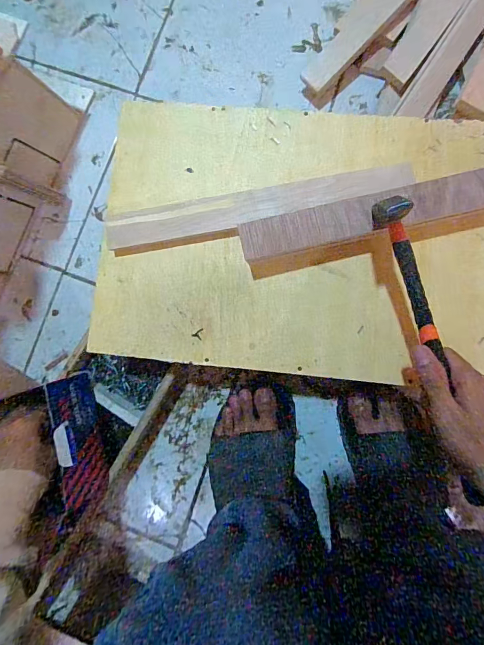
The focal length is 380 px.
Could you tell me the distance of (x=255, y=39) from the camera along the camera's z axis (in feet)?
1.721

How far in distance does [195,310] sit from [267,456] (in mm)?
243

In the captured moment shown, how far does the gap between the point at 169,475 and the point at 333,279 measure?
0.375 m

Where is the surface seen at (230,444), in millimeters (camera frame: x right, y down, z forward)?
(-13, 153, 546)

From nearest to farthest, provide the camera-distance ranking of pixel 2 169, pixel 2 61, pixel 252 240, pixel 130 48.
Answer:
pixel 252 240 < pixel 2 61 < pixel 2 169 < pixel 130 48

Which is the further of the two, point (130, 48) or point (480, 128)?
point (130, 48)

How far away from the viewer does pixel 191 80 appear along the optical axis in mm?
542

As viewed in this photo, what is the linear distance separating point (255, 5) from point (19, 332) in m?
0.629

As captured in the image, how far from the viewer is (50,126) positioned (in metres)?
0.508

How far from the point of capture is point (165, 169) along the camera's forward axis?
0.423 meters

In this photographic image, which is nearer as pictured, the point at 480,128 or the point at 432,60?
the point at 480,128

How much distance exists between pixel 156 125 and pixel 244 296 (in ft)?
0.738

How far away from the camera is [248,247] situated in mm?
373

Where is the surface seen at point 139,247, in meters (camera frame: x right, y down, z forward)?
(-0.115, -0.090, 0.424)

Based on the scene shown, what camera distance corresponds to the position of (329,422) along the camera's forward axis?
21.61 inches

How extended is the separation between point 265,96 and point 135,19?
254mm

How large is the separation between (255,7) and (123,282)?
48.8 cm

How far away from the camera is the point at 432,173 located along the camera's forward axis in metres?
0.384

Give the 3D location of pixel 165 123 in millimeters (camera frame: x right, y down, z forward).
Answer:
(-89, -236, 413)

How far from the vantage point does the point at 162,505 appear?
1.961 ft

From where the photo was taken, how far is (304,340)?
42.1 cm

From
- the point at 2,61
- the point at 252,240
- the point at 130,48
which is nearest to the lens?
the point at 252,240
